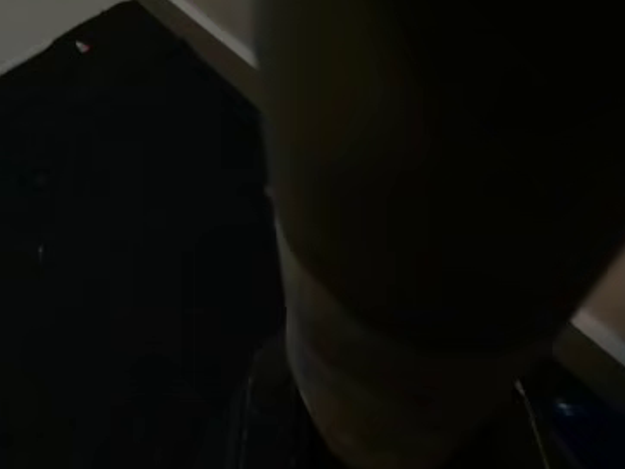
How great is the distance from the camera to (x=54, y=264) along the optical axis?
898mm

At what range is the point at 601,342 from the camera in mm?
650

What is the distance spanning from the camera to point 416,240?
0.081 m

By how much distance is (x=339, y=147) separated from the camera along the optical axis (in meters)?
0.080

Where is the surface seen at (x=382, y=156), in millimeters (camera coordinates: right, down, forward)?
(8, -8, 78)

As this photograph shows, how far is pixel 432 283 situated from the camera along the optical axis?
84 millimetres

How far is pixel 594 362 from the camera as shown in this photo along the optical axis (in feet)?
2.182

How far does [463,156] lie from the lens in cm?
7.6

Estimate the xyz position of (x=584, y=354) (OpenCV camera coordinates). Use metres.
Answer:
(0.262, 0.116, 0.669)

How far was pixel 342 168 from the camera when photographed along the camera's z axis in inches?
3.18

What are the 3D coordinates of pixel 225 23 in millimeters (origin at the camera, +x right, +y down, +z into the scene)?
(-114, -276, 952)

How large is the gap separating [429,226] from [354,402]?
22mm

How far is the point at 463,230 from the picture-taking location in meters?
0.080

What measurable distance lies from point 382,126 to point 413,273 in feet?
0.059
